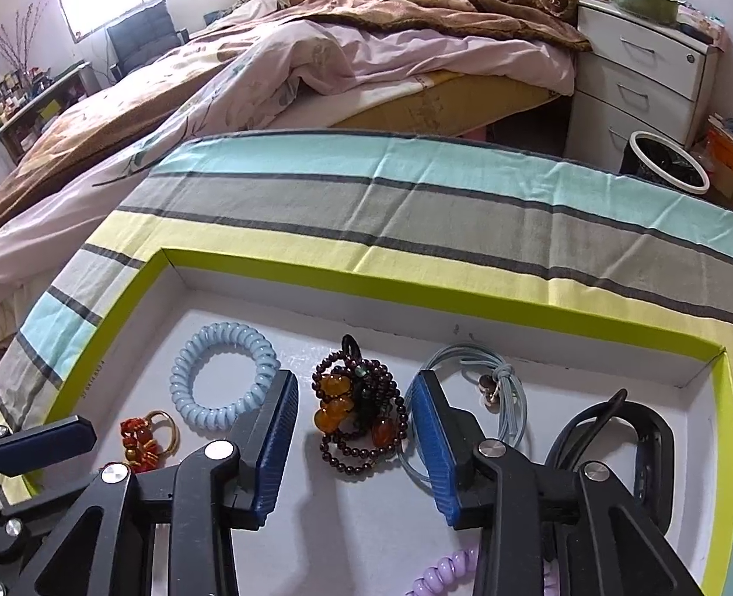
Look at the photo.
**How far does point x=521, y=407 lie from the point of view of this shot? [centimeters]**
12.3

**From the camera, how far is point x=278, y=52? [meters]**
0.483

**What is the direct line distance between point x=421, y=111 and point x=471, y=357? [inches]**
27.3

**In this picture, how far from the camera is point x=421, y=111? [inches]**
26.9

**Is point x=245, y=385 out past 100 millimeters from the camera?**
Yes.

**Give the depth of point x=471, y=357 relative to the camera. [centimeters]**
13.7

